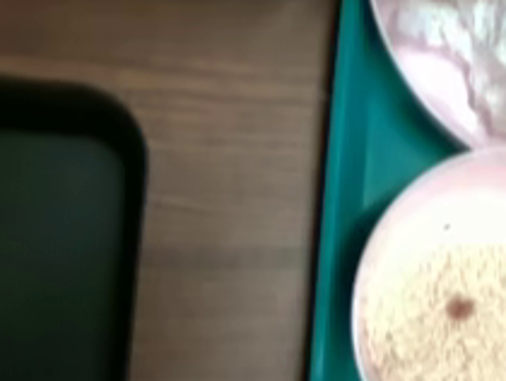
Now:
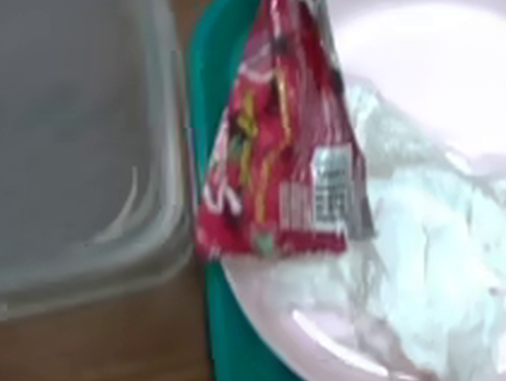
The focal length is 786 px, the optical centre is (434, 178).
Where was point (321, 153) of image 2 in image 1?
out of view
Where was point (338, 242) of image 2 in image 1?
out of view
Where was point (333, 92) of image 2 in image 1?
out of view
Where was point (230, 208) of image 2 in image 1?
out of view
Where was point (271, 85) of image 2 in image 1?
out of view
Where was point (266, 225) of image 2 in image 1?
out of view
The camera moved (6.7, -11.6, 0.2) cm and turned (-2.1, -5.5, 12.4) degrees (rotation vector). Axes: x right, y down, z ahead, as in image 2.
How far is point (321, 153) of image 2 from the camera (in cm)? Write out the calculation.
Match in image 1: out of view, so can't triangulate
Estimated depth ≈ 30.3 cm
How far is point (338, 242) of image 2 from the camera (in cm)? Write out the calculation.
Match in image 1: out of view, so can't triangulate
Estimated depth ≈ 29.9 cm
